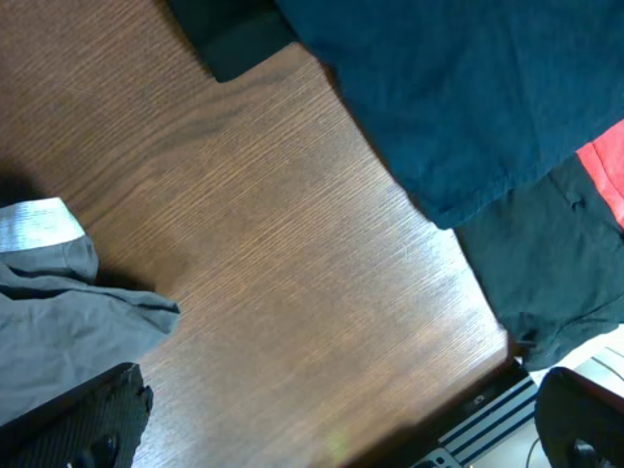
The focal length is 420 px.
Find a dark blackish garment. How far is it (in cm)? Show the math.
Location: (550, 255)
Opposite edges: (488, 304), (619, 226)
Size in the image = √((619 − 488)² + (304 − 226)²) = 152 px
Actual size ≈ 11.9 cm
Depth = focal length × actual size / size in the image = 420 × 11.9 / 152 = 32.9 cm
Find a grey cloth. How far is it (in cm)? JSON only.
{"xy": [30, 330], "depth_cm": 25.5}
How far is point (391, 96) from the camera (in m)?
0.260
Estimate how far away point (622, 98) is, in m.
0.277
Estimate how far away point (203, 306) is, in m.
0.297
